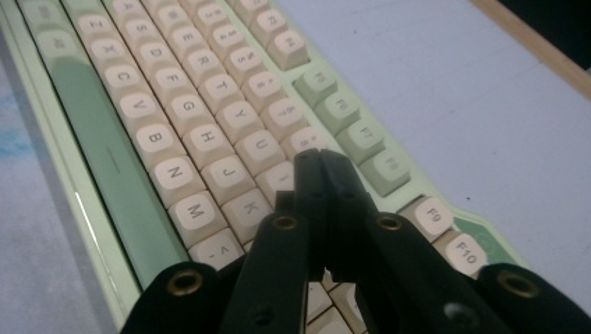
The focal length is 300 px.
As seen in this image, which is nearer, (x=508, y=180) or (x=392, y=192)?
(x=392, y=192)

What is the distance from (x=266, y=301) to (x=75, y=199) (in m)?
0.105

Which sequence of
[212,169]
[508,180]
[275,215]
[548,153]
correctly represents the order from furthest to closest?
[548,153]
[508,180]
[212,169]
[275,215]

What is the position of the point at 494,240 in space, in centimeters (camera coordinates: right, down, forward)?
(9.1, 3.4, 13.8)

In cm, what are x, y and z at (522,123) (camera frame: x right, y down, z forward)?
(18.0, -3.5, 23.9)

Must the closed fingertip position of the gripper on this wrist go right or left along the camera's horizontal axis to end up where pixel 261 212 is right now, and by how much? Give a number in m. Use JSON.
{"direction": "left", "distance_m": 0.022}

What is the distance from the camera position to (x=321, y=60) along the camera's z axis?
0.173 metres

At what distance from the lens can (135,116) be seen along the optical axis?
130 millimetres

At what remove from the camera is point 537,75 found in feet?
0.915

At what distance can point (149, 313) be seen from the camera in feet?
0.172

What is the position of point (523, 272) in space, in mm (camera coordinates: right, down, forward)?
(46, 21, 61)

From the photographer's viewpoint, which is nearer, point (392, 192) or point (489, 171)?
point (392, 192)

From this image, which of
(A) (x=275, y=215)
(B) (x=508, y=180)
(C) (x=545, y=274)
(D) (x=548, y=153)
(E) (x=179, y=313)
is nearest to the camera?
(E) (x=179, y=313)

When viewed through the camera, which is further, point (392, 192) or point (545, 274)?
point (545, 274)

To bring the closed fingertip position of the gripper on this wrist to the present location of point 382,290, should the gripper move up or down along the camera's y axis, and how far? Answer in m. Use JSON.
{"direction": "down", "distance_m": 0.019}

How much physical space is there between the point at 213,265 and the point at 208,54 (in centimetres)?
10.5

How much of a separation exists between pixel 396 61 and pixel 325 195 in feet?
0.650

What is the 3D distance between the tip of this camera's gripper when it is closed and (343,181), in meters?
0.028

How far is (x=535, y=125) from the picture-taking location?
24.1 cm

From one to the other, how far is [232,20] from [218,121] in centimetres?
7.0

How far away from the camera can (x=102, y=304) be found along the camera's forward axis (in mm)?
119

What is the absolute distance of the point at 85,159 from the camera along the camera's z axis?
12.8cm

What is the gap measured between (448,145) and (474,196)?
0.039 metres

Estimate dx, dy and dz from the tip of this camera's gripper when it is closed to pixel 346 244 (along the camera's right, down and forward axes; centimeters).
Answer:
(0.5, 1.4, -3.4)

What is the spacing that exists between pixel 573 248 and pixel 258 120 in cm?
20.9

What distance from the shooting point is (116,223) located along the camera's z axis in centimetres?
11.2

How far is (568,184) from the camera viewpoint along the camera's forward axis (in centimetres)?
21.6
